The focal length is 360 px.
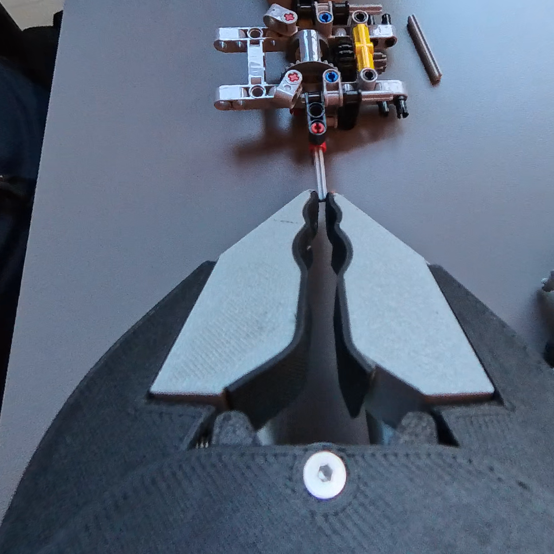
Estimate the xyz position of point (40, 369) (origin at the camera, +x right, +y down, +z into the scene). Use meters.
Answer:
(-0.102, 0.037, 0.181)

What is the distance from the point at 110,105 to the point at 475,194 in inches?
7.66

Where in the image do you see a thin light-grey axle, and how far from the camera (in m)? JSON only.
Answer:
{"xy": [319, 170], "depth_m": 0.144}

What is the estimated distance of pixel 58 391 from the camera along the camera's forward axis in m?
0.177

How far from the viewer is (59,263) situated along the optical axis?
188mm

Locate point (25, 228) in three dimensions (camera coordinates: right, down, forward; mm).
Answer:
(-165, -38, 259)

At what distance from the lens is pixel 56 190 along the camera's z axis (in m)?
0.196

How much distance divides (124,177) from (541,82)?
0.207 metres

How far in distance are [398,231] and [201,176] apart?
0.323 ft

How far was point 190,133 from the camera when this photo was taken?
0.595 ft

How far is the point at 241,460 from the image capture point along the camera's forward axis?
56 millimetres

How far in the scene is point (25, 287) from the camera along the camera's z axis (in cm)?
19.0

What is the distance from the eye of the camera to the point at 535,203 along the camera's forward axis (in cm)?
13.3

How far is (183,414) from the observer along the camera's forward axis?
6.8 cm
